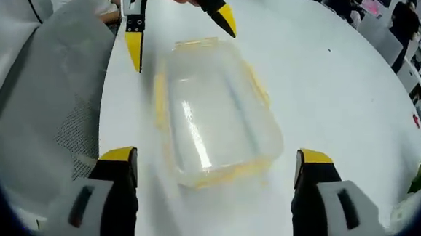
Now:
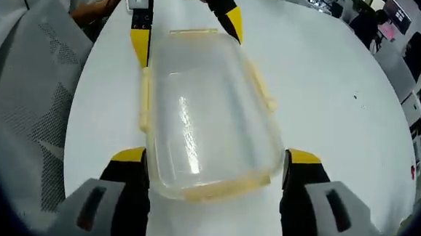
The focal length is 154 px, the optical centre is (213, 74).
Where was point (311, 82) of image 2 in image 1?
[286, 41]
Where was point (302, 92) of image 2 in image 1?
[279, 46]
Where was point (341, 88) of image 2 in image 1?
[315, 45]
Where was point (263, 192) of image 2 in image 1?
[261, 104]
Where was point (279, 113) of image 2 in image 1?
[262, 57]
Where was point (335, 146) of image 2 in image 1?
[315, 79]
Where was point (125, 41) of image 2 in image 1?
hidden
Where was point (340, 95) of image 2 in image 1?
[314, 49]
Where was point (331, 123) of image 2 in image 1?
[307, 64]
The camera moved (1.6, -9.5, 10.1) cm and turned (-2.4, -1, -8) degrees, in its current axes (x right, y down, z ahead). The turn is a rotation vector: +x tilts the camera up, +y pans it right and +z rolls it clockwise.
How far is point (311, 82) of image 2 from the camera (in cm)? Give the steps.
Same point in image 1: (286, 41)
Lens distortion: too large to triangulate
Estimated depth ≈ 26.9 cm
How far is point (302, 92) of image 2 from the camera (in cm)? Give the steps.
Same point in image 1: (279, 46)
Lens distortion: too large to triangulate
Estimated depth ≈ 24.8 cm
